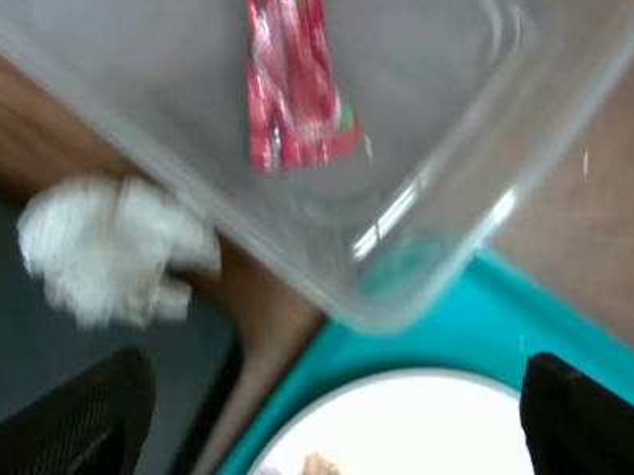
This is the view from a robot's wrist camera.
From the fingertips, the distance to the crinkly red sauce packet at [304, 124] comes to 6 inches.
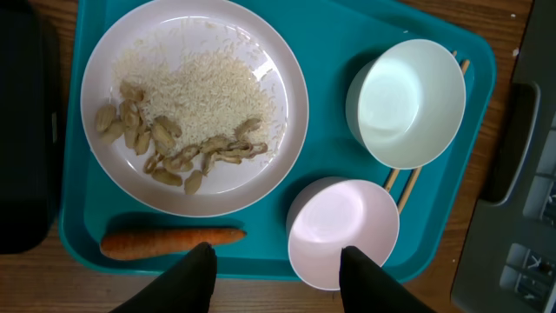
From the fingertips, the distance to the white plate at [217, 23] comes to 8 inches.
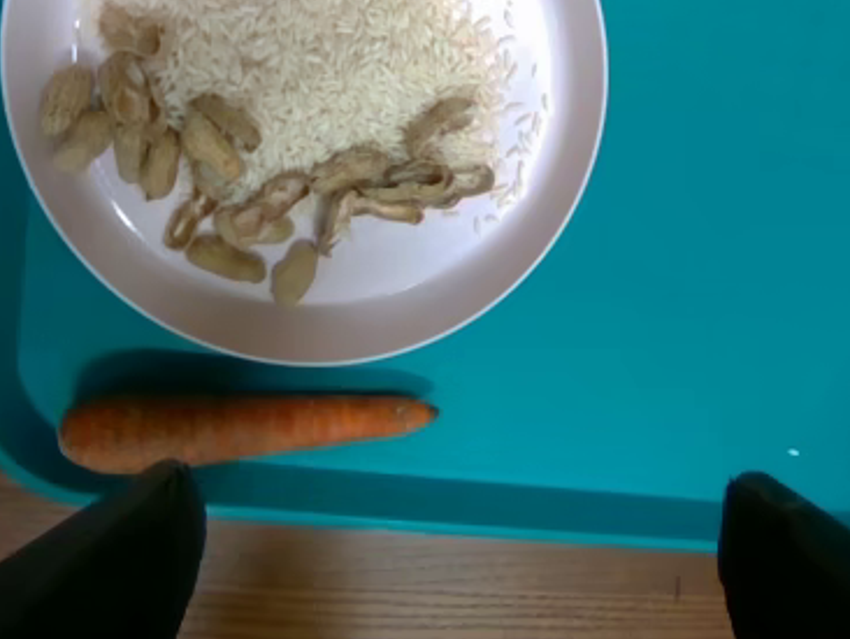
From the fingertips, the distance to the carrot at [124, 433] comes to 8 inches.
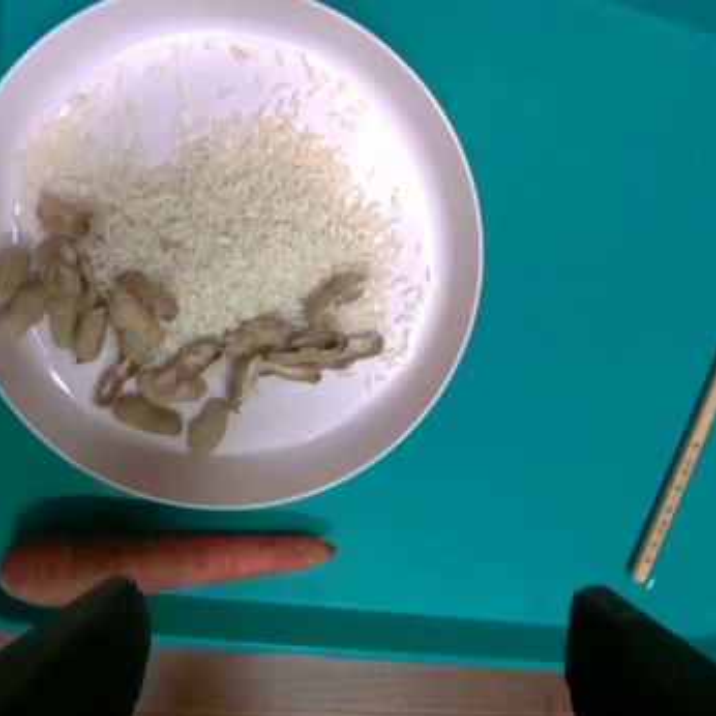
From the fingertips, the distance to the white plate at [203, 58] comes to 8 inches.
